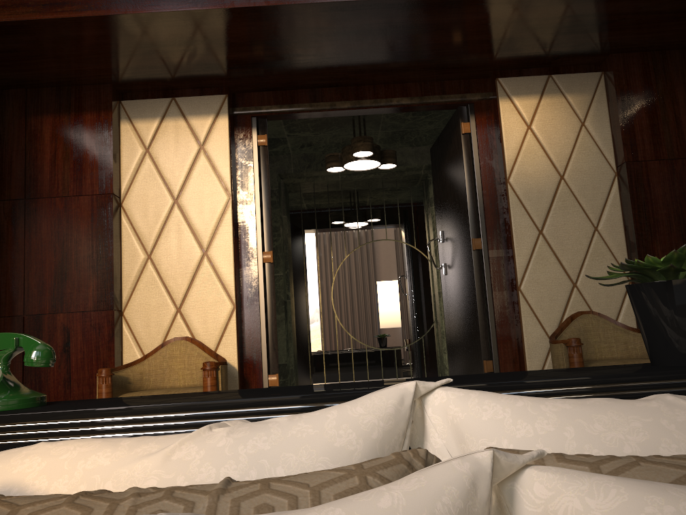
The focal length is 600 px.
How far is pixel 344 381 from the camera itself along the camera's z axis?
5.00 m

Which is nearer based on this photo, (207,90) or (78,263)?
(78,263)

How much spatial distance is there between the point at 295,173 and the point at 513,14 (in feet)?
8.11

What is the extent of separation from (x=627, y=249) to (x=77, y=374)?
9.60 feet

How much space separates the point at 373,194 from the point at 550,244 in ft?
7.30

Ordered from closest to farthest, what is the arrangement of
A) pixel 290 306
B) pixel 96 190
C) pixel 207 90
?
pixel 96 190 < pixel 207 90 < pixel 290 306

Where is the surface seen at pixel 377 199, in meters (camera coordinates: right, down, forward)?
(0.30, -0.50, 5.22)

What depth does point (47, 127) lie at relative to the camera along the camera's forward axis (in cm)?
322

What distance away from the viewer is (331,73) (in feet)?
10.9

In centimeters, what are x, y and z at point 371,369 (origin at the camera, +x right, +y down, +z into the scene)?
(24, 93, 501)

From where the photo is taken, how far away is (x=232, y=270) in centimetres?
320

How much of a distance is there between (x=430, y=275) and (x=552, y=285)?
1.97 metres

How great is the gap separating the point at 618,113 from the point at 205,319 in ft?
8.05

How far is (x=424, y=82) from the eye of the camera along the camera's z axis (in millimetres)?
3489

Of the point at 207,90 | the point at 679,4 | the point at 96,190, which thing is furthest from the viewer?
the point at 207,90

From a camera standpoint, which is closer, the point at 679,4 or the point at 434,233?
the point at 679,4

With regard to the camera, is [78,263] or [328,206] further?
[328,206]

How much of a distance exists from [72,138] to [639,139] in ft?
9.88

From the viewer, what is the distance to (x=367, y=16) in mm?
2748

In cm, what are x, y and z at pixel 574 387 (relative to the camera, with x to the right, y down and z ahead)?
(36, 20, 93)

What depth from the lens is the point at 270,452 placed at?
26.3 inches

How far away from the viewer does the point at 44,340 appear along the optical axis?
3.06m

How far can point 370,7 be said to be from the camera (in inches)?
105
